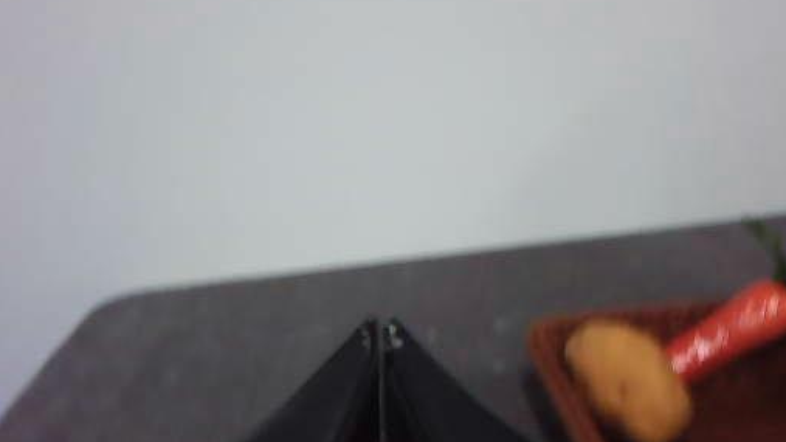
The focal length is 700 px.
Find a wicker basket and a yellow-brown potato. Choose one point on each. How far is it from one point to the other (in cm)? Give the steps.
Wicker basket: at (780, 416), depth ≈ 46.8 cm
Yellow-brown potato: at (619, 363), depth ≈ 44.1 cm
Offset in the image plane ≈ 12.3 cm
Depth offset = 46.8 - 44.1 = 2.7 cm
Straight-line distance = √(offset in the image plane² + depth offset²) = √(12.3² + 2.7²) = 12.6 cm
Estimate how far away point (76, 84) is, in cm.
75.0
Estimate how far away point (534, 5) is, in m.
0.754
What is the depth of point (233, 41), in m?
0.748
